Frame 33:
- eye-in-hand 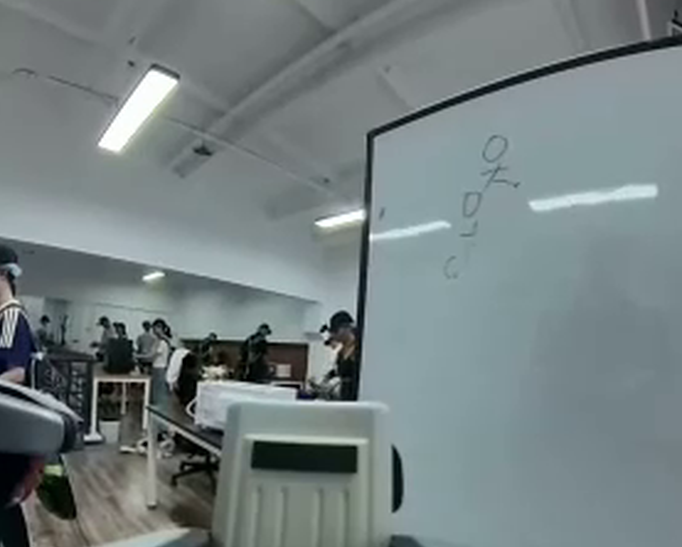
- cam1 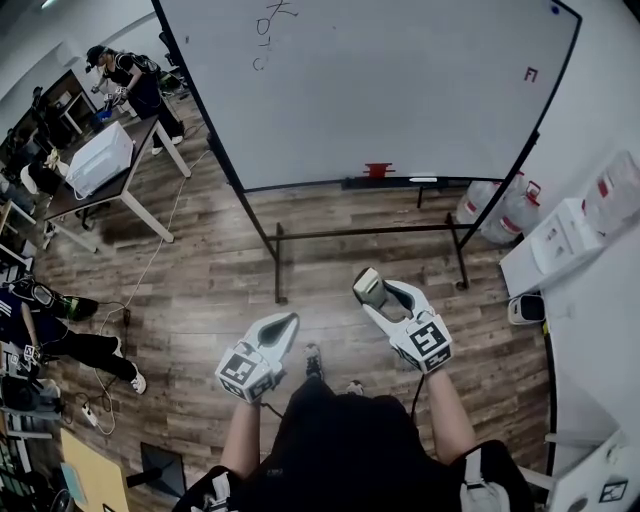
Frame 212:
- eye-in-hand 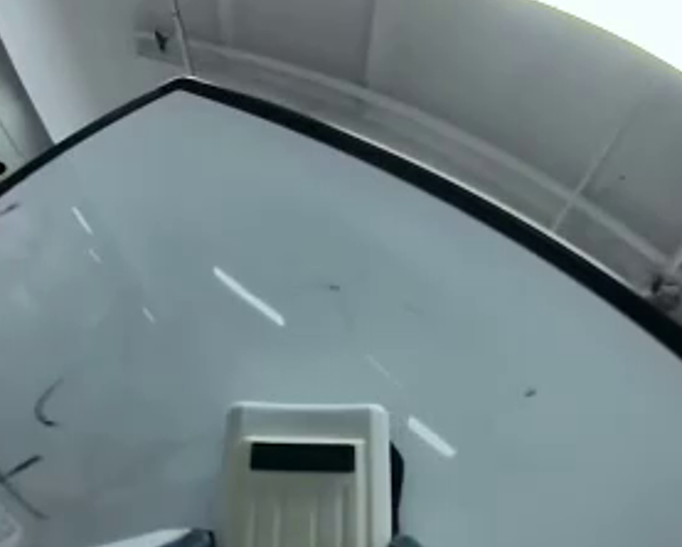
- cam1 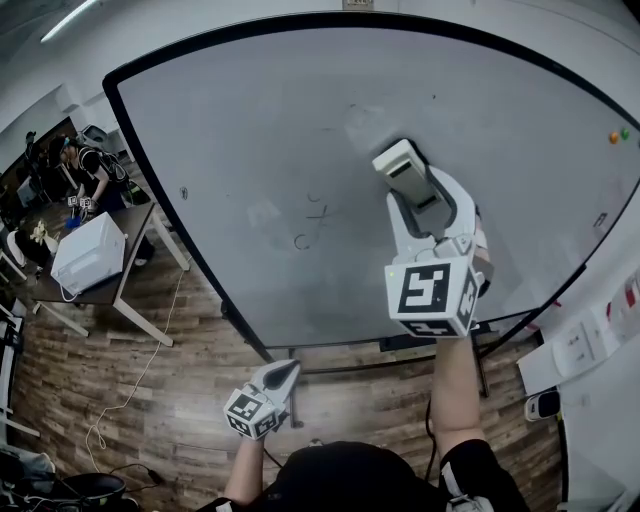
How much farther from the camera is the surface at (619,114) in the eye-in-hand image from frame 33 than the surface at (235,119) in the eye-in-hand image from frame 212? 0.23 m
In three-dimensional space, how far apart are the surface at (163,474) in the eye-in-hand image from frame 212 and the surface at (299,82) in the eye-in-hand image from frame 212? ~2.96 m
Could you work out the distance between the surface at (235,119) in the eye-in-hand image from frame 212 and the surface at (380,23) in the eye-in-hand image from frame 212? ~2.20 m
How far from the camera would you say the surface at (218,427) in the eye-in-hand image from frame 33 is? ~1.70 m
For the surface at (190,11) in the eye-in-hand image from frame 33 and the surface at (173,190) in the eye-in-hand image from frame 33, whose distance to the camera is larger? The surface at (173,190) in the eye-in-hand image from frame 33
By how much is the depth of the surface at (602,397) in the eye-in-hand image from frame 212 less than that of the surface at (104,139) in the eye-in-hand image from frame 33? 2.58 m
